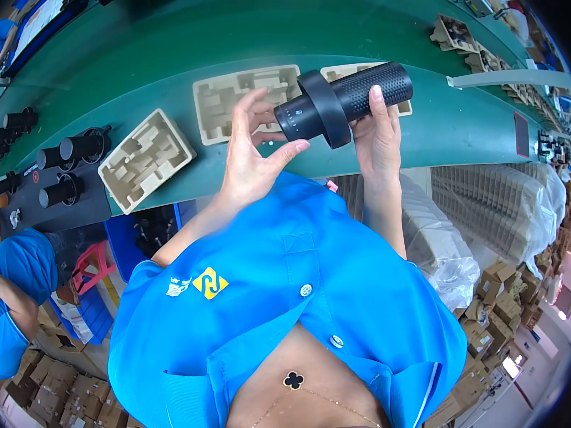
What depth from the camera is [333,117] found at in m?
0.208

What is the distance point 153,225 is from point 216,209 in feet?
3.915

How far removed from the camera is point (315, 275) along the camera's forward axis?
172mm

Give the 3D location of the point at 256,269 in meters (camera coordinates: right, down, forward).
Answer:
(-0.024, 0.047, 0.178)

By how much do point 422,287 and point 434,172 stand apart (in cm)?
164.8

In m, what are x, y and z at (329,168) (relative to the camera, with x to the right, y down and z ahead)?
(0.120, -0.123, 0.579)

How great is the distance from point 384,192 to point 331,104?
14.0 cm

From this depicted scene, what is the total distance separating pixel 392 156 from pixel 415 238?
0.429 metres

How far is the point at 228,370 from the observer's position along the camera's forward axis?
0.101 metres

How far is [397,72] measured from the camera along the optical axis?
19.2 cm

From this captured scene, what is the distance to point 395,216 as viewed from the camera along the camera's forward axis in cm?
29.0

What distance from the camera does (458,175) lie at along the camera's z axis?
45.66 inches

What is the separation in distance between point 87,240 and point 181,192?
65.8 cm

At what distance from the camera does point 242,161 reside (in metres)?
0.228

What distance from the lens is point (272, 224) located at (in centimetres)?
21.1

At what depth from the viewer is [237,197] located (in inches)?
9.61

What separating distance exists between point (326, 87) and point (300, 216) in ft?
0.458

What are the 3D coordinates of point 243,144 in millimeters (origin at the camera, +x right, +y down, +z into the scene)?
(-44, -74, 223)
